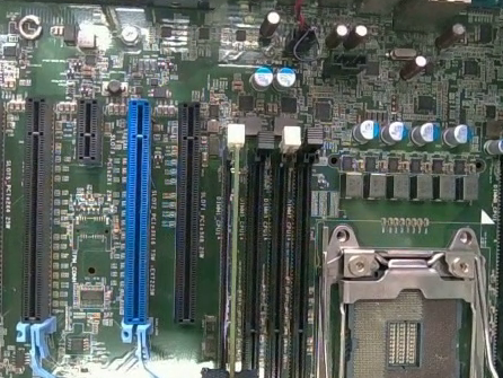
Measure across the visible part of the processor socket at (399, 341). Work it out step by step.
True span ≈ 7.9 cm
Edge pixels: (317, 340), (489, 343)
Apparent span = √((489 − 317)² + (343 − 340)²) = 172 px
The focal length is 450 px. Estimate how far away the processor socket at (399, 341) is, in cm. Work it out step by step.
Distance from the camera = focal length × true span ÷ apparent span = 450 × 7.9 ÷ 172 = 20.7 cm
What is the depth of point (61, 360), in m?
0.188
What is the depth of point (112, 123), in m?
0.188
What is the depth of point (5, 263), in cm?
18.6
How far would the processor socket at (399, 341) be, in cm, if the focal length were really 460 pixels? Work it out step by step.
Distance from the camera = focal length × true span ÷ apparent span = 460 × 7.9 ÷ 172 = 21.1 cm
